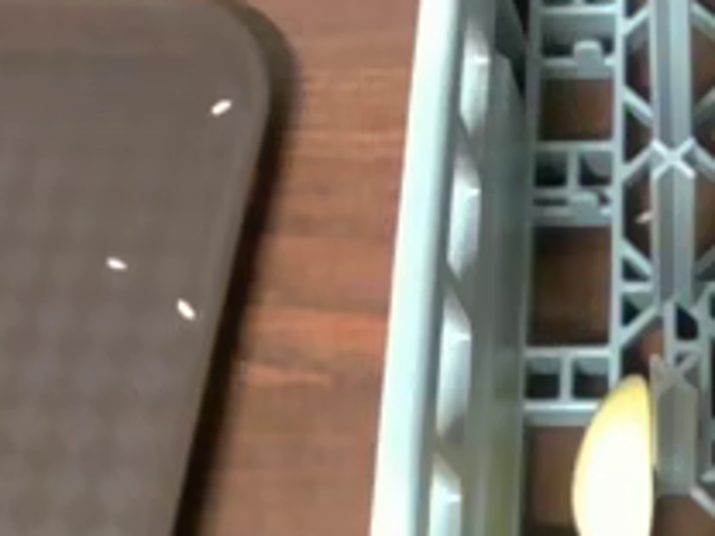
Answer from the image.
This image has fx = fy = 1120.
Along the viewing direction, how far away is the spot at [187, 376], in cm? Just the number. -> 35.5
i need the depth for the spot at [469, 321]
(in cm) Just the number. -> 26.4
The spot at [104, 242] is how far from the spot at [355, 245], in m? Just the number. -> 0.083
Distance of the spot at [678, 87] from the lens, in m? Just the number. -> 0.315
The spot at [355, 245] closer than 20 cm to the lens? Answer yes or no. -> No
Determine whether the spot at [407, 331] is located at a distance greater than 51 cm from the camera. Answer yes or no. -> No
